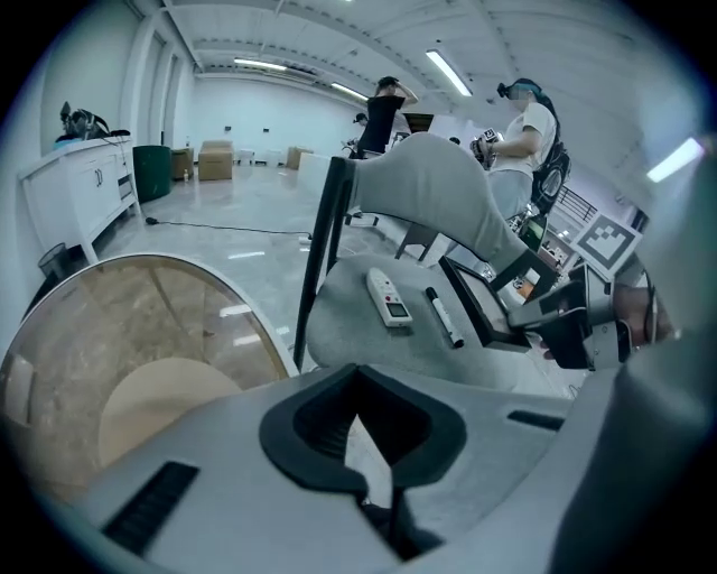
Less than 60 cm between the lens and the surface at (438, 224)? Reply YES or NO.

YES

Less than 200 cm between the lens and the surface at (305, 137)? Reply YES or NO.

NO

Less than 70 cm between the lens and the surface at (403, 182)? Reply YES or NO.

YES

Less than 53 cm between the lens and the surface at (299, 320)? Reply YES or NO.

YES

Less than 40 cm between the lens and the surface at (489, 376)? Reply YES or NO.

YES

